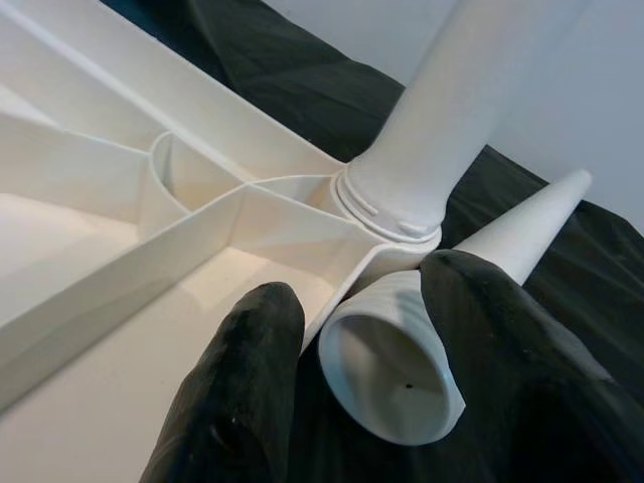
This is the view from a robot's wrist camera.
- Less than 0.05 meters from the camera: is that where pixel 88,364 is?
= No.
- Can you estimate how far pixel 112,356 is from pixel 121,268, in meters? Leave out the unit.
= 0.024
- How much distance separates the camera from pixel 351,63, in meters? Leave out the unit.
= 0.459
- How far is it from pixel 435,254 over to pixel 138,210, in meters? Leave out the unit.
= 0.106
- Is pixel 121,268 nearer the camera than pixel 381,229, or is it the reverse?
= pixel 121,268
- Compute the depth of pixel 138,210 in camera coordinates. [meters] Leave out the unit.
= 0.147
